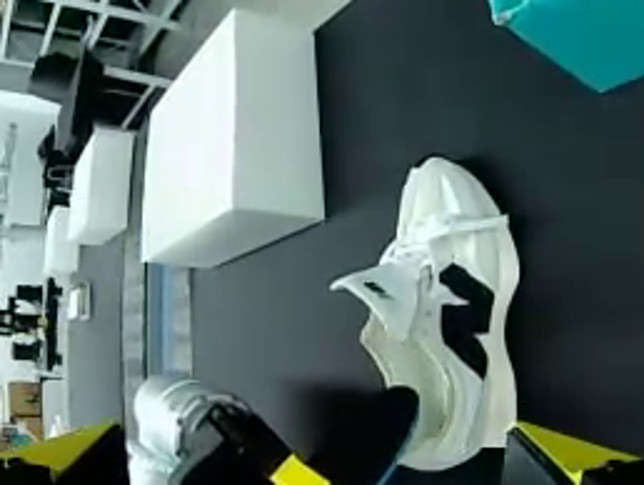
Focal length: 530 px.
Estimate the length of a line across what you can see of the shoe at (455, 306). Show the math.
Actual size ≈ 14.7 cm
Endpoints: (362, 343), (516, 283)
Apparent size = sqrt((516 - 362)^2 + (343 - 283)^2) = 165 px
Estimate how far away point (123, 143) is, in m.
1.682
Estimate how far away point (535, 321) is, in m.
0.432
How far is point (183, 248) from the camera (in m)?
0.814
